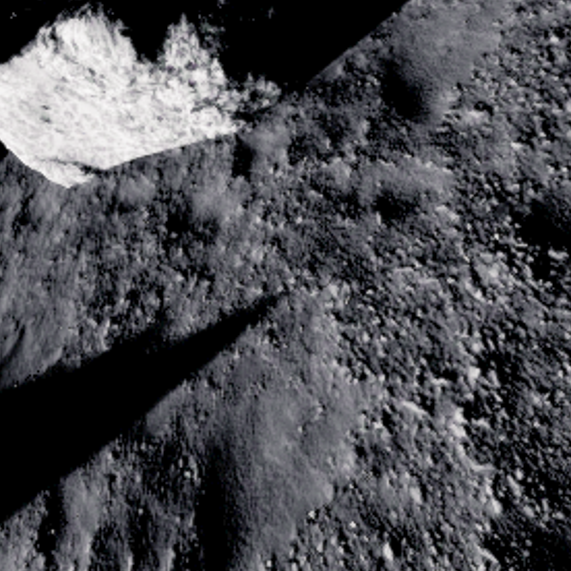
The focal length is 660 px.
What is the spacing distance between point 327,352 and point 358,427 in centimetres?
67

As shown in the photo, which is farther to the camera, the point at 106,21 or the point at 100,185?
the point at 100,185

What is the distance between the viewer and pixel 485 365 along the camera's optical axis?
454cm

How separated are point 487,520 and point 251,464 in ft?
5.71

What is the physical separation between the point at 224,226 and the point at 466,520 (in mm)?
3764

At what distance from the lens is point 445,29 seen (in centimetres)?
649

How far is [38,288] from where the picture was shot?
8730 millimetres

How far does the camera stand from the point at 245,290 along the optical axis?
20.5 feet

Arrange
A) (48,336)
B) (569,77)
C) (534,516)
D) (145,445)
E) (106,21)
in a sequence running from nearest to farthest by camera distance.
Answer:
(534,516) → (569,77) → (145,445) → (106,21) → (48,336)

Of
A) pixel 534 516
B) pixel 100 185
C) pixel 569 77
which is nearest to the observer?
pixel 534 516

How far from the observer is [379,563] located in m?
4.30

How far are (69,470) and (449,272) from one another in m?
3.94

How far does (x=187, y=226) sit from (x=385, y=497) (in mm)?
3890

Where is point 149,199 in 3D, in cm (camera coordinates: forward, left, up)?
(824, 175, 111)

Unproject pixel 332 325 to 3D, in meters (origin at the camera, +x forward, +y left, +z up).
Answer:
(5.42, -0.32, -0.28)

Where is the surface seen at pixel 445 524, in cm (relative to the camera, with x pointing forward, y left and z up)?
(420, -86, -130)

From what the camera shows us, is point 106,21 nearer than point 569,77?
No

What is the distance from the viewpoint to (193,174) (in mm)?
7910

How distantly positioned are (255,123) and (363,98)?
4.93ft

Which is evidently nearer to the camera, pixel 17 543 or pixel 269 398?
pixel 269 398

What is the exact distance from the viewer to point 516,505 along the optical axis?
159 inches

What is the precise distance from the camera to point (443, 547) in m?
4.15

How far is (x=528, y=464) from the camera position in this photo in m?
4.11
